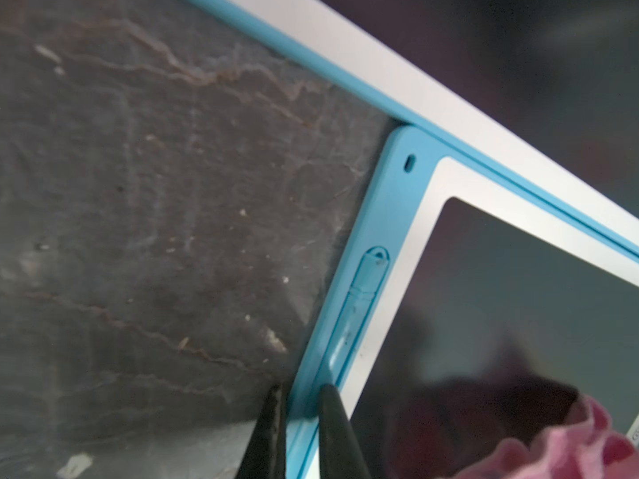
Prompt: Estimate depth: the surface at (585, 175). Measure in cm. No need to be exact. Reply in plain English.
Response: Relative to the camera, the surface at (585, 175) sits at a depth of 10 cm.

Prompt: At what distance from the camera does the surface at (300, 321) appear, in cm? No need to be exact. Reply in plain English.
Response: The range from the camera to the surface at (300, 321) is 9 cm.

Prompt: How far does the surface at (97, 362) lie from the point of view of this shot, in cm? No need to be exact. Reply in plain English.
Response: From the lens, the surface at (97, 362) is about 7 cm away.

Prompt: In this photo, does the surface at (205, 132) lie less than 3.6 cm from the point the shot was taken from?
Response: no

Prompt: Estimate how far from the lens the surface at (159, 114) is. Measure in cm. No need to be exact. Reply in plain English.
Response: The estimated depth of the surface at (159, 114) from the camera is 6 cm.

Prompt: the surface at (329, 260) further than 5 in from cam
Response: no

